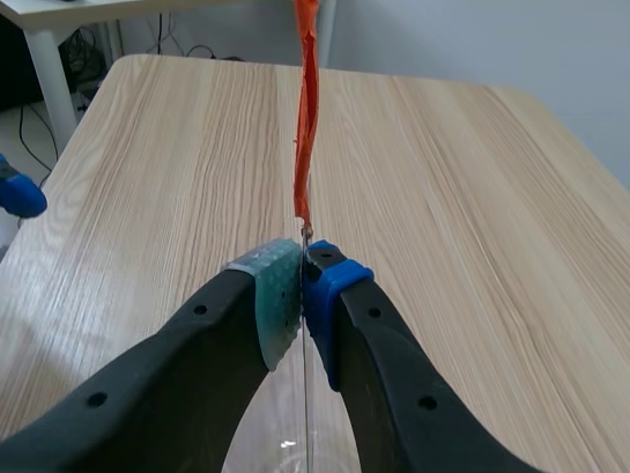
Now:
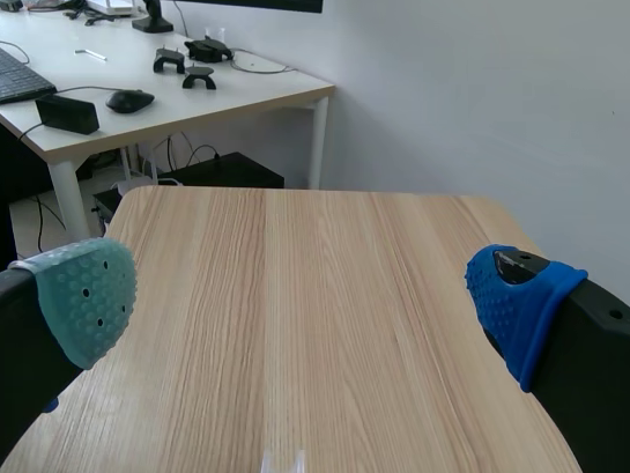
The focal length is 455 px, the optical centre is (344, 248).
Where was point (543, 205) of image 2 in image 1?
[570, 108]
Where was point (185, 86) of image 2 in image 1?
out of view
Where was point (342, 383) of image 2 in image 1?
[374, 248]
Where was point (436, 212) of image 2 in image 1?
[463, 97]
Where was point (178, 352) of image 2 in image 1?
[186, 210]
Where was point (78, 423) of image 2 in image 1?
[73, 274]
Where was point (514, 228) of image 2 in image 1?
[548, 117]
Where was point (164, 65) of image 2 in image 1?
out of view
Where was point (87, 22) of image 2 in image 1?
out of view
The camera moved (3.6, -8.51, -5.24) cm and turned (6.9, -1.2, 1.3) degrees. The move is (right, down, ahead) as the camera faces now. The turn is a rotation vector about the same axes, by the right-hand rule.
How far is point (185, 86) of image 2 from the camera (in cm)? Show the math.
Match in image 1: out of view, so can't triangulate
Estimated depth ≈ 103.4 cm
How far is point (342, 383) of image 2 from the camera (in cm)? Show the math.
Match in image 1: (374, 248)
Lens distortion: small
Corrected for the turn = (374, 248) rotated by (-6.9, 1.2, -1.3) degrees = (384, 302)
Disparity in y = 302 − 383 = -81 px
Pixels from centre = 302 − 248 = 54 px
Depth = (focal length × move down − pixels from centre × move ahead) / disparity = (455 × (-8.51) − 54 × (-5.24)) / (-81) = (-3872.05 − (-282.96)) / (-81) = -3589.09 / (-81) = 44.3 cm
